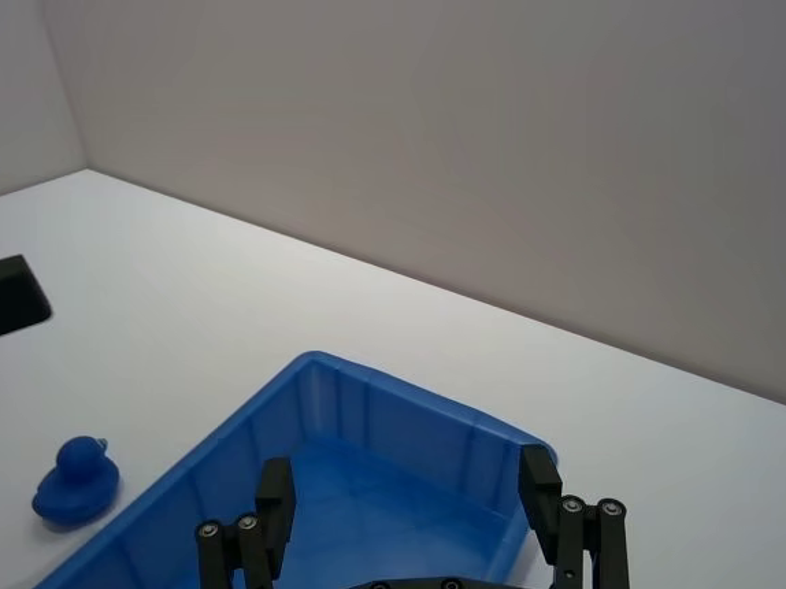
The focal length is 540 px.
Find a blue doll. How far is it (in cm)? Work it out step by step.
Location: (75, 482)
Edges: (52, 468), (113, 503)
Apparent size = √((113 − 52)² + (503 − 468)²) = 70 px
Physical size ≈ 4.3 cm
Distance = focal length × physical size / apparent size = 540 × 4.3 / 70 = 33.2 cm
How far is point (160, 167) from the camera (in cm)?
71.6
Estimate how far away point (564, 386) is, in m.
0.45
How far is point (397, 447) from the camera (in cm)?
36.4
